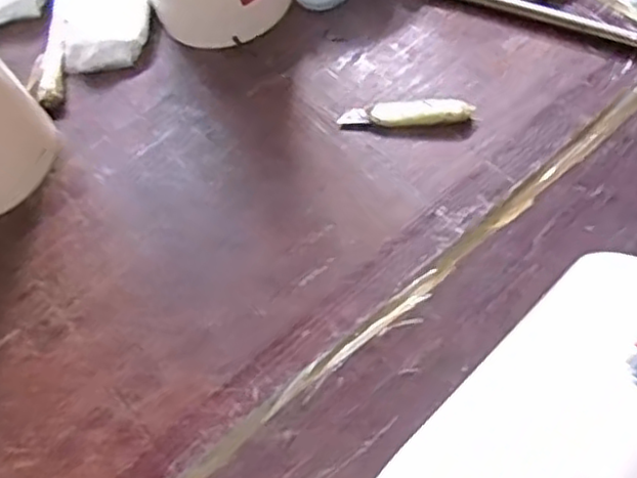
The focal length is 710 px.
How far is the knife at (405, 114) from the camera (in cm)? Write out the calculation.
Edge pixels: (338, 118), (475, 110)
True span parallel to the image plane ≈ 11.6 cm
Span in the image = sqrt((475 - 338)^2 + (118 - 110)^2) = 137 px
Depth = focal length * true span / span in the image = 710 * 11.6 / 137 = 60.1 cm
